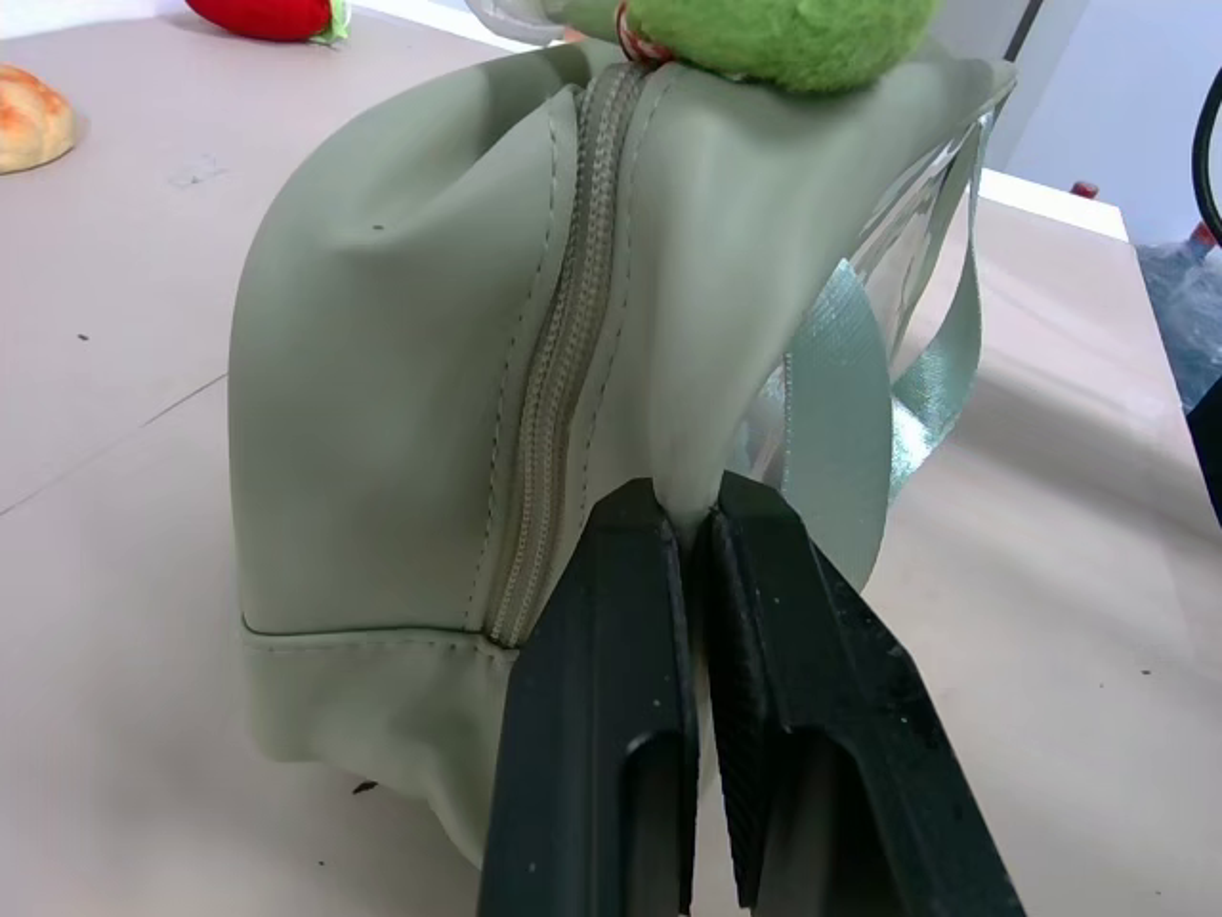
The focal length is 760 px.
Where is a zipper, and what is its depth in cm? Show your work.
Position in the image: (562, 358)
Edges: (507, 644), (621, 64)
Apparent span = √((621 - 507)² + (644 - 64)²) = 591 px
True span ≈ 8.5 cm
Depth = focal length × true span / apparent span = 760 × 8.5 / 591 = 10.9 cm
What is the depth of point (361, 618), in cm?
11.7
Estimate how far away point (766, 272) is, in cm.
9.1
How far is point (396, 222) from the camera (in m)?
0.097
